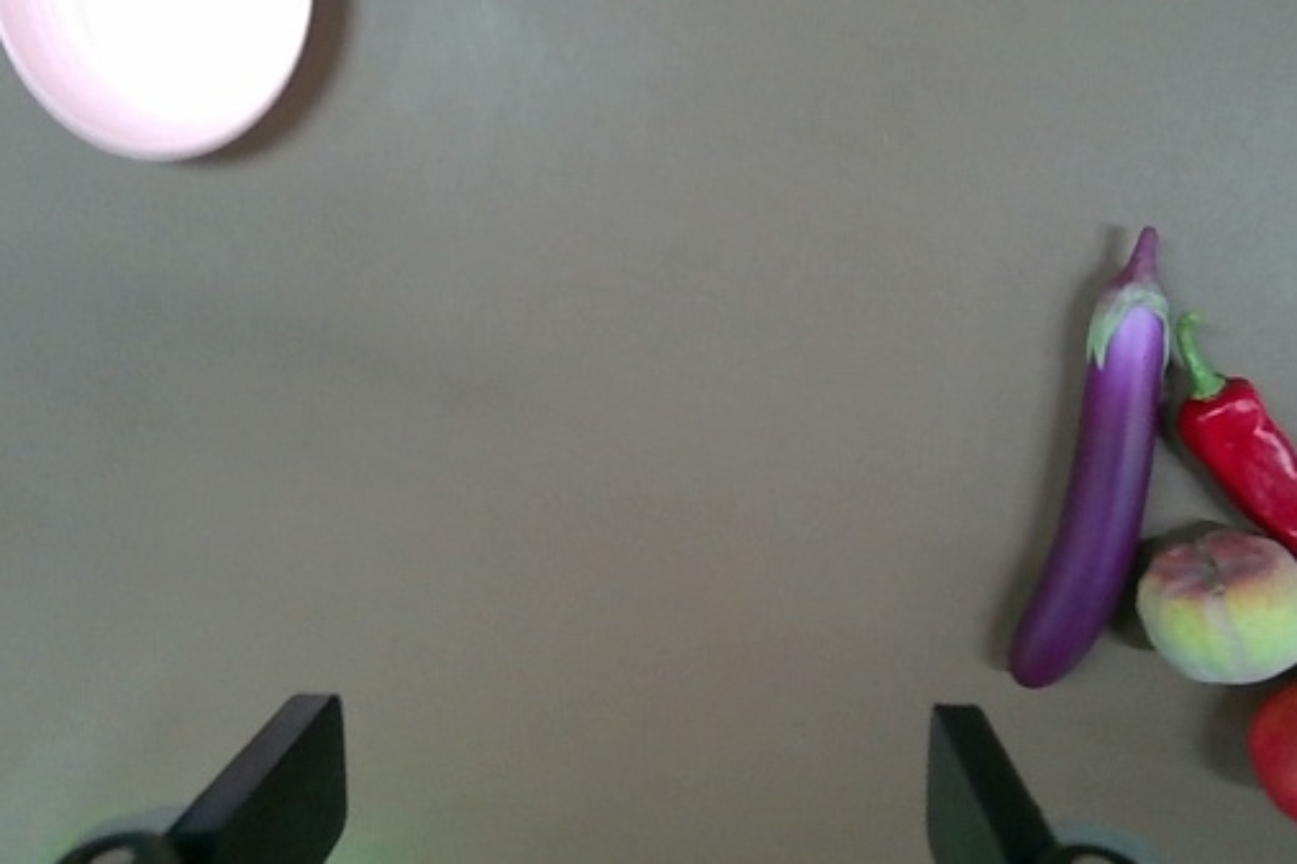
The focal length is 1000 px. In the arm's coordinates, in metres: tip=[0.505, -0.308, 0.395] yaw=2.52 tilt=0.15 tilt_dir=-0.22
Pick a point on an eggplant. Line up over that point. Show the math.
Eggplant: pixel (1088, 565)
Going straight down, the gripper lands at: (782, 391)
Error right in the image ≈ 0.159 m
Error up in the image ≈ -0.085 m
Image right, in the arm's axes = (cos(yaw), sin(yaw)) = (cos(2.52), sin(2.52)) = (-0.813, 0.582)
Image up, in the arm's axes = (-sin(yaw), cos(yaw)) = (-0.582, -0.813)
Move = error right × image right + error up × image up = 0.159 × (-0.813, 0.582) + (-0.085) × (-0.582, -0.813) = (-0.080, 0.162) m
Goal = tip + move = (0.505, -0.308) + (-0.080, 0.162) = (0.425, -0.146) m
Distance to move = √((-0.080)² + 0.162²) = 0.181 m
Already lined up (within 0.02 m)? 0.181 ≥ 0.02, so no
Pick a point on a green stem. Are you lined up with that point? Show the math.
Green stem: pixel (1200, 380)
Going straight down, the gripper lands at: (782, 391)
Error right in the image ≈ 0.213 m
Error up in the image ≈ 0.010 m
Image right, in the arm's axes = (cos(yaw), sin(yaw)) = (cos(2.52), sin(2.52)) = (-0.813, 0.582)
Image up, in the arm's axes = (-sin(yaw), cos(yaw)) = (-0.582, -0.813)
Move = error right × image right + error up × image up = 0.213 × (-0.813, 0.582) + 0.010 × (-0.582, -0.813) = (-0.179, 0.116) m
Goal = tip + move = (0.505, -0.308) + (-0.179, 0.116) = (0.326, -0.192) m
Distance to move = √((-0.179)² + 0.116²) = 0.213 m
Lined up (within 0.02 m)? 0.213 ≥ 0.02, so no
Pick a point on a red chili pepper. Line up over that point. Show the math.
Red chili pepper: pixel (1223, 424)
Going straight down, the gripper lands at: (782, 391)
Error right in the image ≈ 0.223 m
Error up in the image ≈ -0.011 m
Image right, in the arm's axes = (cos(yaw), sin(yaw)) = (cos(2.52), sin(2.52)) = (-0.813, 0.582)
Image up, in the arm's axes = (-sin(yaw), cos(yaw)) = (-0.582, -0.813)
Move = error right × image right + error up × image up = 0.223 × (-0.813, 0.582) + (-0.011) × (-0.582, -0.813) = (-0.175, 0.139) m
Goal = tip + move = (0.505, -0.308) + (-0.175, 0.139) = (0.330, -0.169) m
Distance to move = √((-0.175)² + 0.139²) = 0.223 m
Already lined up (within 0.02 m)? 0.223 ≥ 0.02, so no
